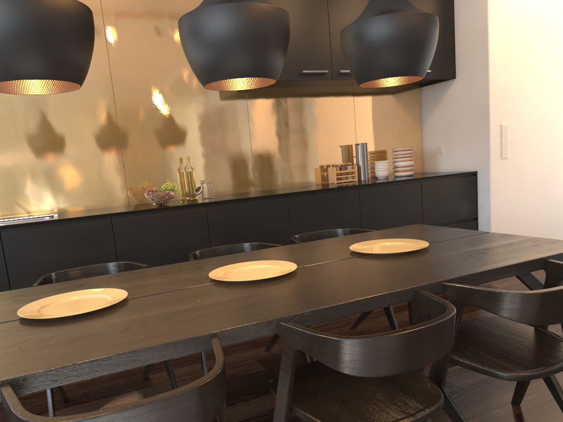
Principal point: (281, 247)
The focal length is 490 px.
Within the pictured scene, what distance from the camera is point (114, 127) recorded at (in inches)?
146

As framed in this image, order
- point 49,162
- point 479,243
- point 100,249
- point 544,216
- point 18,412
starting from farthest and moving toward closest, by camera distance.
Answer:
point 544,216
point 49,162
point 100,249
point 479,243
point 18,412

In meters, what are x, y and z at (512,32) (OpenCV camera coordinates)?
(1.97, -1.84, 4.16)

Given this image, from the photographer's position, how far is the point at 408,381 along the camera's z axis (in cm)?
153

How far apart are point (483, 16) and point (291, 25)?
5.49 feet

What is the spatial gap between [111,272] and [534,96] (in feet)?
12.9

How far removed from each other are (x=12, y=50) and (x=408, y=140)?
408 cm

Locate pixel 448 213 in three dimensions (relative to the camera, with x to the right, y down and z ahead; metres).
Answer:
(1.48, -0.30, 4.29)

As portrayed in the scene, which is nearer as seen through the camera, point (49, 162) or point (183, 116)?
point (49, 162)

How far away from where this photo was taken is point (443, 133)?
4.67 m

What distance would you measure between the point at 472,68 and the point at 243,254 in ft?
10.0

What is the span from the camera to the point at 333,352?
122cm

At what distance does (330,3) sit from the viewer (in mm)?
3821

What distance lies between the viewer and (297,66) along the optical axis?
12.4 feet

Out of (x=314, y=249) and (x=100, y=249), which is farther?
(x=100, y=249)

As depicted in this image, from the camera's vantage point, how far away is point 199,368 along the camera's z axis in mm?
2759

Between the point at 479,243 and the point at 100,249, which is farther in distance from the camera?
the point at 100,249

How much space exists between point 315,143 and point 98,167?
189 cm

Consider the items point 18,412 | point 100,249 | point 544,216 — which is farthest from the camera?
point 544,216

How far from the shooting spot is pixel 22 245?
2919 millimetres

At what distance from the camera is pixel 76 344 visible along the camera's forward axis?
4.24 feet

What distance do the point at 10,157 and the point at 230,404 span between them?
8.05ft

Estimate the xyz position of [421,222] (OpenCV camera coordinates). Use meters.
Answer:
(1.21, -0.22, 4.18)
